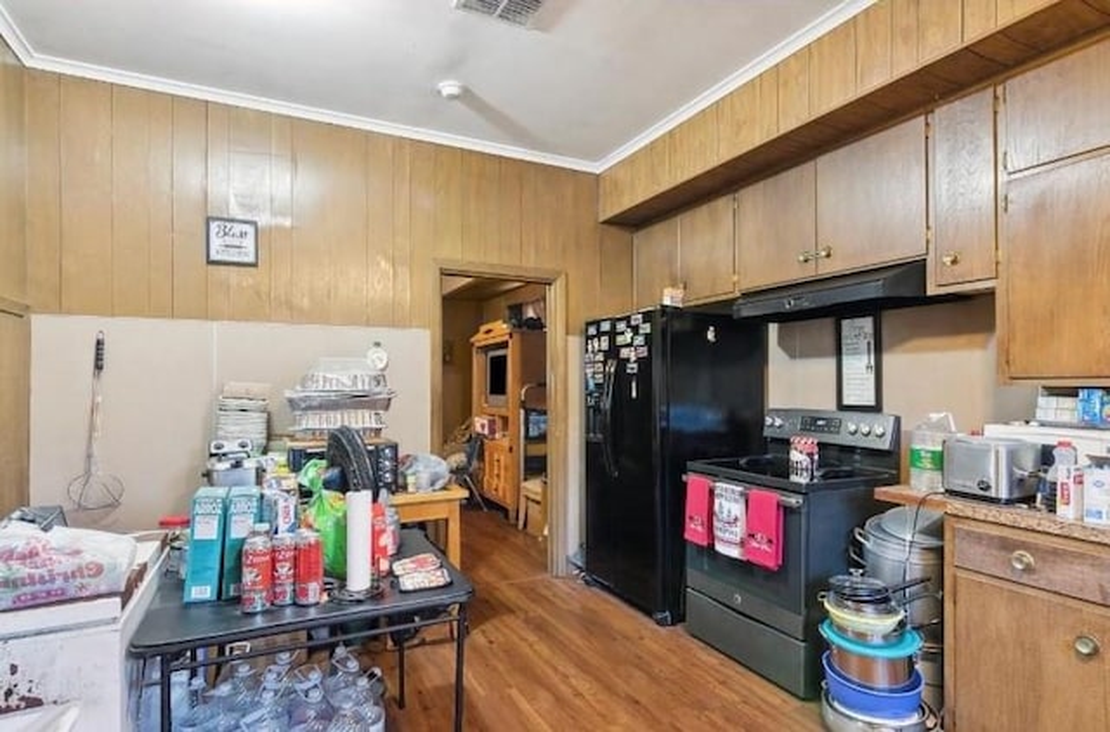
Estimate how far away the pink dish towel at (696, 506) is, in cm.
290.8
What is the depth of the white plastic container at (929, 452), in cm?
215.6
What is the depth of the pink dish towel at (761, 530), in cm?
253.3
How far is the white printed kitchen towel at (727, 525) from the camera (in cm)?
272.0
